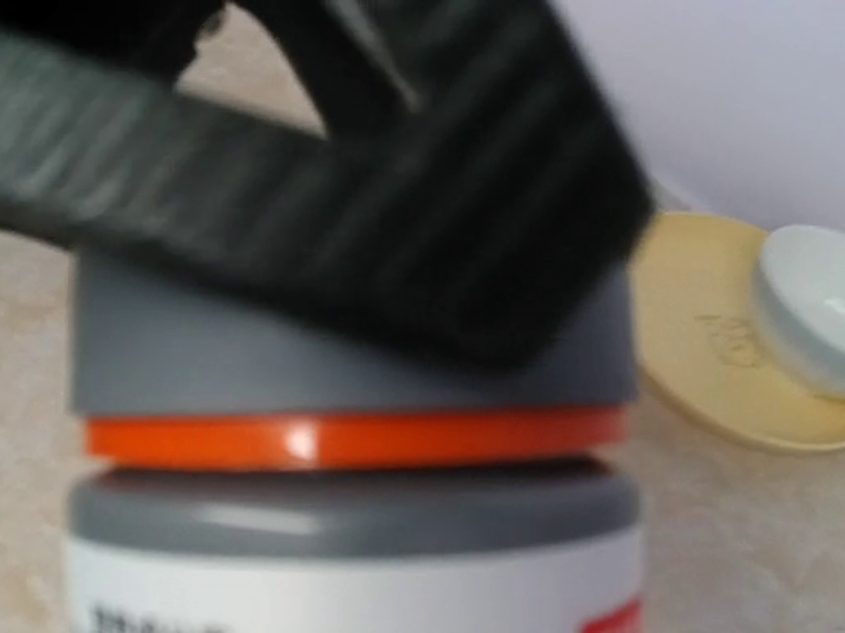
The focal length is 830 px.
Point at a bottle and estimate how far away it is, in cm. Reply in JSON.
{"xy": [356, 560], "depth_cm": 5.0}
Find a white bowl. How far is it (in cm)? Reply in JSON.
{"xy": [813, 283], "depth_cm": 48.3}
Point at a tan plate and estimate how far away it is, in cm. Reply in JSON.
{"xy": [701, 353], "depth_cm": 48.6}
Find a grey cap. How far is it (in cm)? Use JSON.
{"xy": [164, 348], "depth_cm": 5.9}
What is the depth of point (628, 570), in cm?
6.2
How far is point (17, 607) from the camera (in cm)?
34.4
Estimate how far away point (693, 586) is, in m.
0.386
